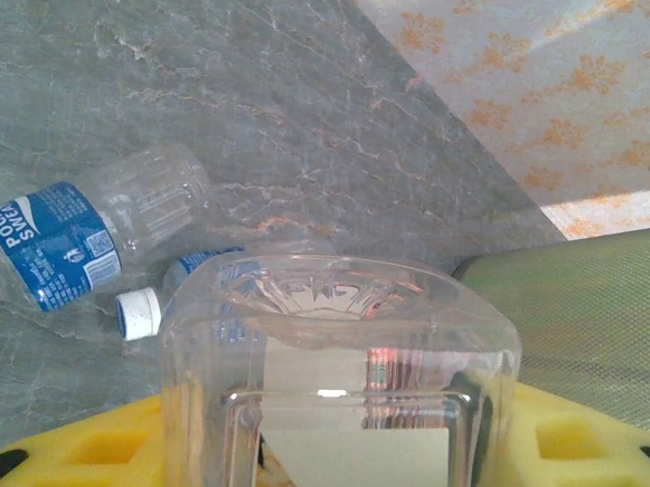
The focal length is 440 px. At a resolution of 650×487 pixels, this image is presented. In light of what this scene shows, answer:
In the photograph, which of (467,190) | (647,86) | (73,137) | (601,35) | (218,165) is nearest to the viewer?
(73,137)

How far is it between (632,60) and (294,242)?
0.381m

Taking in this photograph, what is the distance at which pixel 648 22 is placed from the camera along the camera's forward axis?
0.395 meters

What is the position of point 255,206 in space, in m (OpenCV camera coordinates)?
(-0.059, -0.032, 0.375)

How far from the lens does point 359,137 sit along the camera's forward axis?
18.05 inches

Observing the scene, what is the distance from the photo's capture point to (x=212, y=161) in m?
0.354

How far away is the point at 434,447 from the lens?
68 mm

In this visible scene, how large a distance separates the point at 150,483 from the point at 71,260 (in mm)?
201

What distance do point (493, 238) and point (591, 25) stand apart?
0.899 feet

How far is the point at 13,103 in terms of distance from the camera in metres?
0.274

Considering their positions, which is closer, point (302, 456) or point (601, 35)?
point (302, 456)

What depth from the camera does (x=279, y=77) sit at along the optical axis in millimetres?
403

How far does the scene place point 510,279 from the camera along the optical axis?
457 mm

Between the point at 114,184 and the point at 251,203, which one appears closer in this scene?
the point at 114,184

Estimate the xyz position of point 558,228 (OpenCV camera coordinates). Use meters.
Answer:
(0.384, -0.025, 0.719)

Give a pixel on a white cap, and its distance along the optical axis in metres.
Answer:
(138, 312), 0.266 metres

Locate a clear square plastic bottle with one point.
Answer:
(340, 380)

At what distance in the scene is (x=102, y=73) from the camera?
12.12 inches

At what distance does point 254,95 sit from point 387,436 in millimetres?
361
